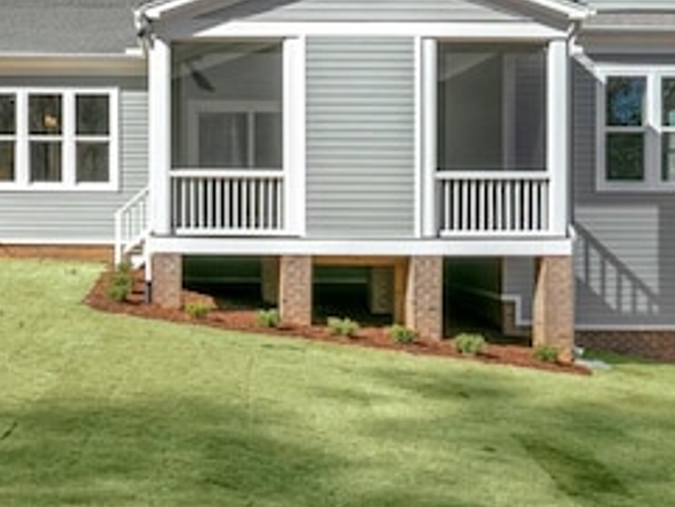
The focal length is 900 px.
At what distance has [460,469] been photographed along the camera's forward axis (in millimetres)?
6667

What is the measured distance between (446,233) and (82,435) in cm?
650

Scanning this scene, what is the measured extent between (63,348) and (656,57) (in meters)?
9.62

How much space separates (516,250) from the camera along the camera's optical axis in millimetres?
11972

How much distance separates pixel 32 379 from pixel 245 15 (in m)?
5.43

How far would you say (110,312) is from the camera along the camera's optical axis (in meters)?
10.6

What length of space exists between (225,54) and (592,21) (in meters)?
5.58

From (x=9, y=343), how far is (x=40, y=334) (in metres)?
0.52

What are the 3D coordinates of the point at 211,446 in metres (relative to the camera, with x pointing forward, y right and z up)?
(6.35, -0.90, -1.32)

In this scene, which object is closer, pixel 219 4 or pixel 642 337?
pixel 219 4

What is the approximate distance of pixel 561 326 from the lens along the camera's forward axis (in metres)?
12.0

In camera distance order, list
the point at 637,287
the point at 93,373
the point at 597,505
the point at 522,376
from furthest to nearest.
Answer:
1. the point at 637,287
2. the point at 522,376
3. the point at 93,373
4. the point at 597,505

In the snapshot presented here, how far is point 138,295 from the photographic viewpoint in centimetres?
1129

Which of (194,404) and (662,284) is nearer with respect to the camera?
(194,404)

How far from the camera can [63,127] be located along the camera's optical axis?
594 inches

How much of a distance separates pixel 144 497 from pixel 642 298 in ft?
34.3

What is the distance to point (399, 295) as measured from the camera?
1249 cm

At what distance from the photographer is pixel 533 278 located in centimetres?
1363

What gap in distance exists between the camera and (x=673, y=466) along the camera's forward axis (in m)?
7.55

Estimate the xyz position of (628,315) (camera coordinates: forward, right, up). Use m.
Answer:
(14.23, 4.01, -0.80)

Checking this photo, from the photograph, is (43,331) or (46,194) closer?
(43,331)

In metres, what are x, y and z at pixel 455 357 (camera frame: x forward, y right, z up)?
(11.01, 1.25, -1.14)

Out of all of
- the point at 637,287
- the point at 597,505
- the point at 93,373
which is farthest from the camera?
the point at 637,287
